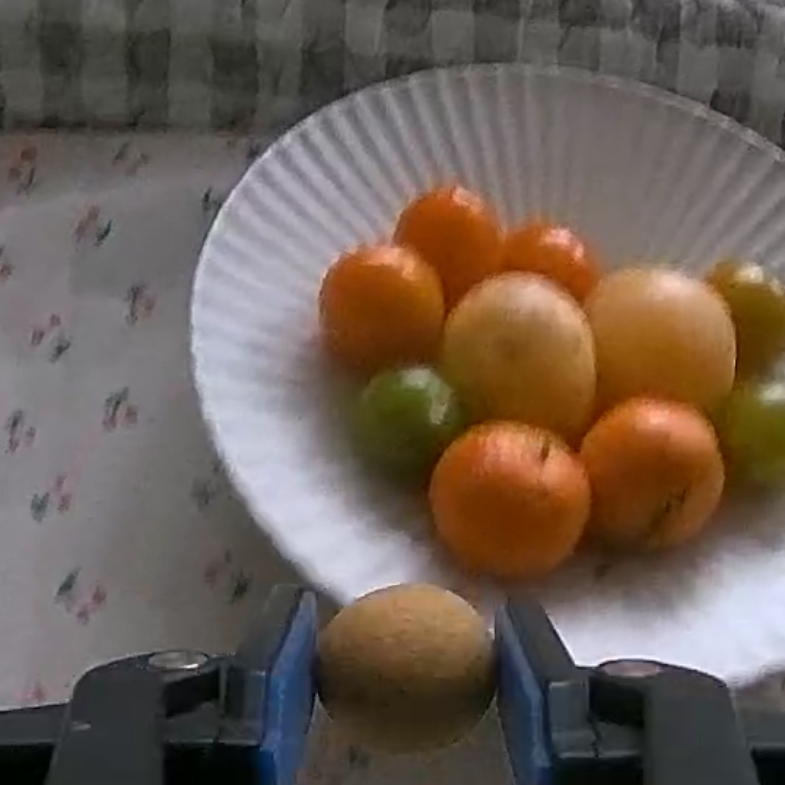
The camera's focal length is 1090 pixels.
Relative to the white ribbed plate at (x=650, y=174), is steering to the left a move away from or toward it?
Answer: away from
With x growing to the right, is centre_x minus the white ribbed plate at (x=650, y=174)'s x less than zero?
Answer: yes
